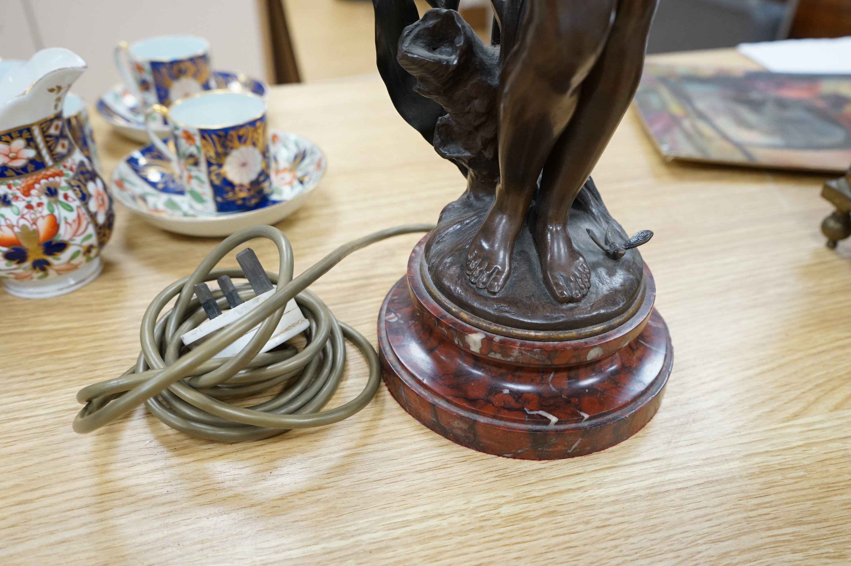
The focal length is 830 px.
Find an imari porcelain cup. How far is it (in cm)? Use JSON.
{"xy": [218, 150], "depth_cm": 50.3}
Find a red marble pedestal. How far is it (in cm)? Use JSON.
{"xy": [521, 377], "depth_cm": 38.7}
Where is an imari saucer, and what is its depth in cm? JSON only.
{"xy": [174, 209], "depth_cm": 53.2}
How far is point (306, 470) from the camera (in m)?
0.381
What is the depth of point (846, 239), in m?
0.543
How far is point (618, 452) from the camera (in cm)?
39.3
